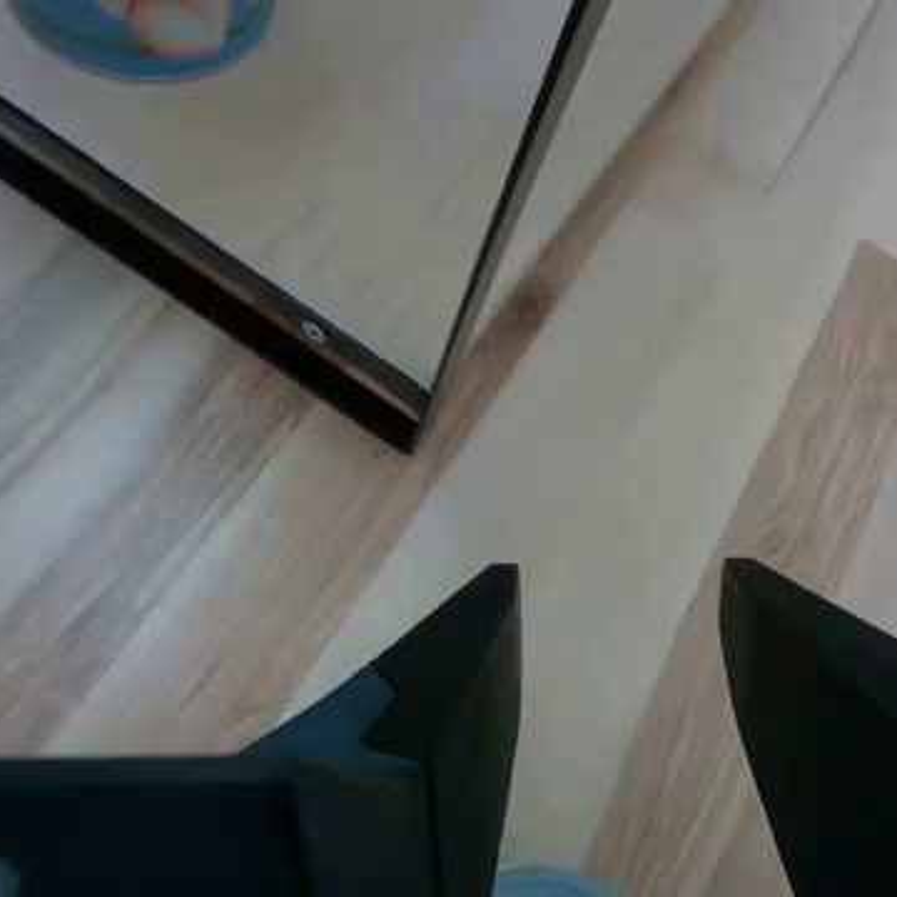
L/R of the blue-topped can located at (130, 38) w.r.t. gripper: Left
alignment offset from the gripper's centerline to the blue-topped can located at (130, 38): Left by 11.5 cm; up by 8.6 cm
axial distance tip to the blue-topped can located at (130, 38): 12.8 cm
